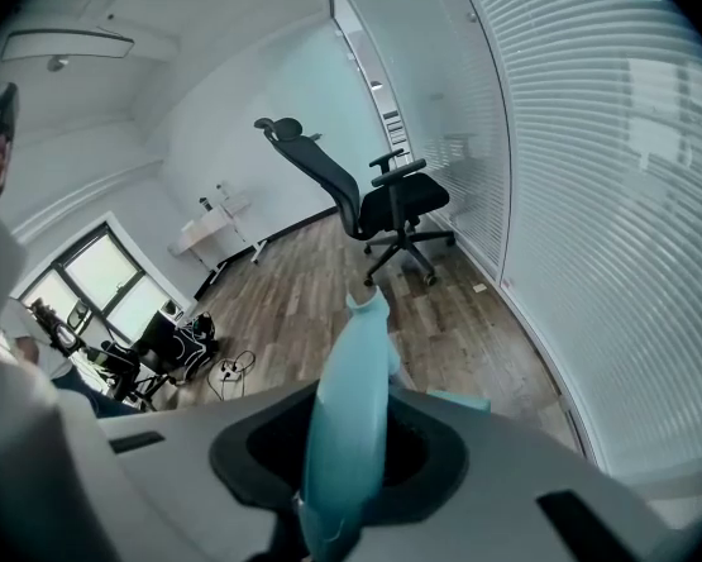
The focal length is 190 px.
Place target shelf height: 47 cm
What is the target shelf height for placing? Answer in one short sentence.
The target shelf height is 47 cm.

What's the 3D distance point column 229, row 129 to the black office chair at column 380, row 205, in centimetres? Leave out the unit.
253.0

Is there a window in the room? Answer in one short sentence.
Yes, there is a window on the left side of the room.

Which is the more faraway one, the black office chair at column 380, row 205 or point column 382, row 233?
point column 382, row 233

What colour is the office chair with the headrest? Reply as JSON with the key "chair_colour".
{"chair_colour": "black"}

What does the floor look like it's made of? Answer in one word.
Wood

